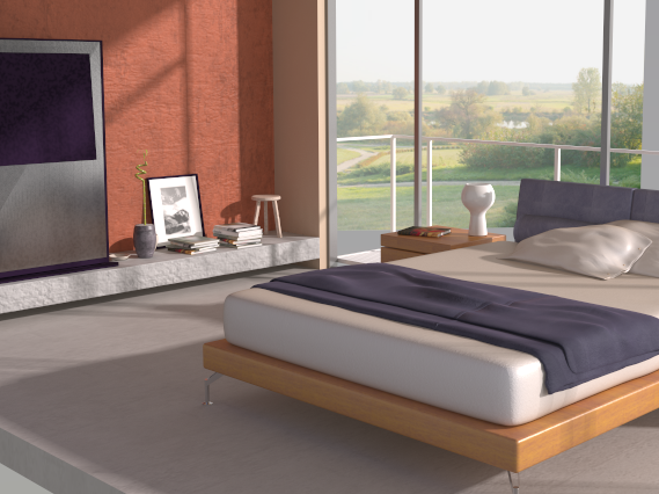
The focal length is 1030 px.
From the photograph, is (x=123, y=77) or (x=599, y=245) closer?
(x=599, y=245)

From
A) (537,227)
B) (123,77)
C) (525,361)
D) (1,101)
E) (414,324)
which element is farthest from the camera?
(123,77)

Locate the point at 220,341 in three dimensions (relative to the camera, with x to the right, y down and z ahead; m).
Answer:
(-0.54, 0.47, 5.22)

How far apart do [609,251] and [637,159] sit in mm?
21401

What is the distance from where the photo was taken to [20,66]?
6.89 meters

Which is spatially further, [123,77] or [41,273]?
[123,77]

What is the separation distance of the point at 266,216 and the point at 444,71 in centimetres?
1729

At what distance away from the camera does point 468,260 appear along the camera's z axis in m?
5.87

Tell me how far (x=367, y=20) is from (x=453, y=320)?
21305mm

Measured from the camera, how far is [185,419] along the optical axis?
5027mm

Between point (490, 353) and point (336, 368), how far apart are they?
0.82 meters

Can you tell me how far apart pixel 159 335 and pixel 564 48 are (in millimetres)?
20612

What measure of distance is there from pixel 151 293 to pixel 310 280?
288cm

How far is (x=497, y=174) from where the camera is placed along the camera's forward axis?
25666 mm

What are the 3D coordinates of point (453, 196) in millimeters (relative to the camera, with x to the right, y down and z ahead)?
(3125, -1269, 25718)

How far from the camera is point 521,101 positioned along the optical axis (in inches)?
999

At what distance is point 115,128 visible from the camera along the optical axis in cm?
786

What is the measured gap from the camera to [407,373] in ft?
13.8

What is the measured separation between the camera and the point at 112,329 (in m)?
6.76

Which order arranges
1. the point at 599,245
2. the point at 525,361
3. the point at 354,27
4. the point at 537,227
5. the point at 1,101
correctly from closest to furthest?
1. the point at 525,361
2. the point at 599,245
3. the point at 537,227
4. the point at 1,101
5. the point at 354,27

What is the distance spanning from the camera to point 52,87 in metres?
7.04

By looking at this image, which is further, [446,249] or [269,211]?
[269,211]

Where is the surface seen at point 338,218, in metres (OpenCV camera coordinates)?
(0.24, -0.71, 25.69)
